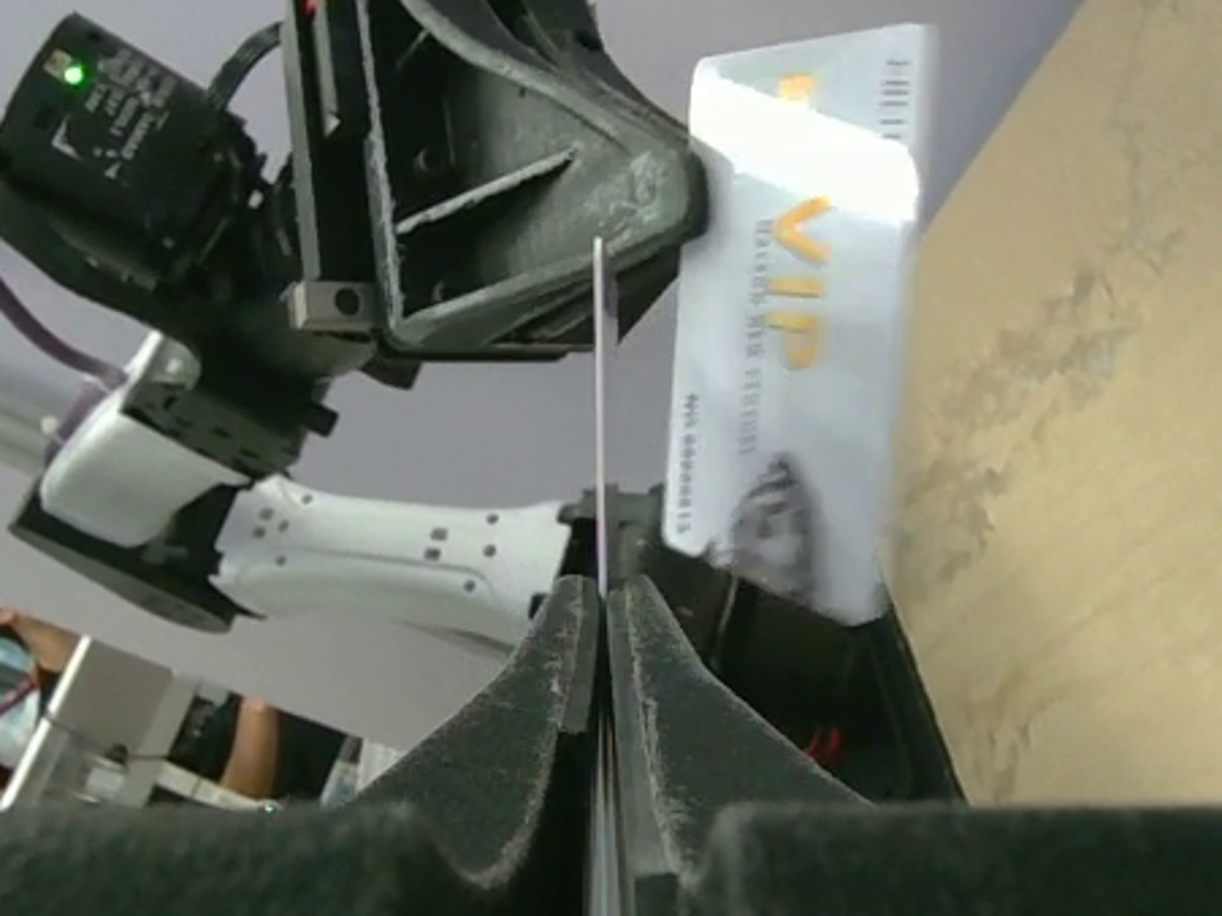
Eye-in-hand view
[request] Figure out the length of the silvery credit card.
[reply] Approximately 8.4 cm.
